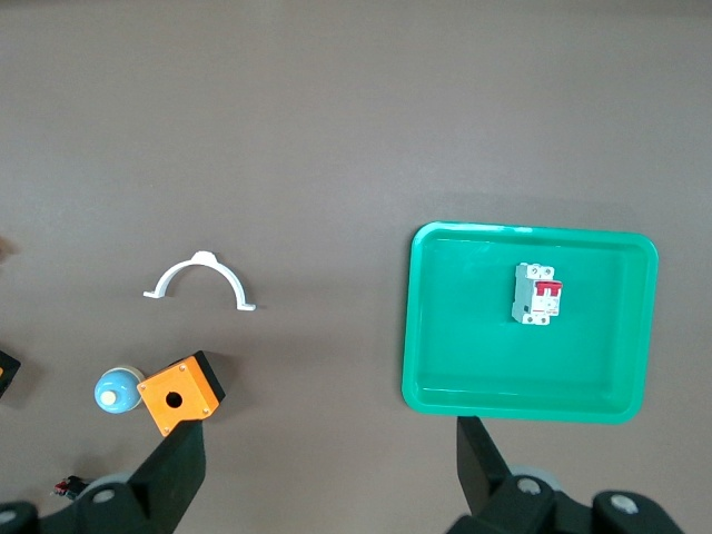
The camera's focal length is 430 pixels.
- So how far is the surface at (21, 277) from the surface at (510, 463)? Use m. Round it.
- roughly 0.75 m
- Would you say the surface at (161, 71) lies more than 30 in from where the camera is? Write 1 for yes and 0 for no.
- 0
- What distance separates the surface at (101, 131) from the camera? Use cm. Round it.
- roughly 59 cm
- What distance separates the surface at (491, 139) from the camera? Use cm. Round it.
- roughly 59 cm
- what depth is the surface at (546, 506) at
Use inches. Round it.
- roughly 4 in
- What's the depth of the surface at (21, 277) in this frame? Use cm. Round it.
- roughly 61 cm
